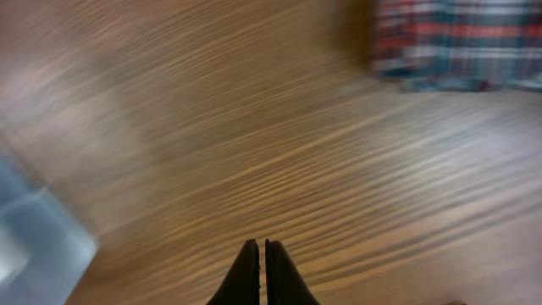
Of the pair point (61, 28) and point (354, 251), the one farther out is point (354, 251).
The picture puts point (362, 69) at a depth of 19.4 cm.
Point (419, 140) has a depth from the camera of 21.3 cm.
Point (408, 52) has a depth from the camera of 15.0 cm.
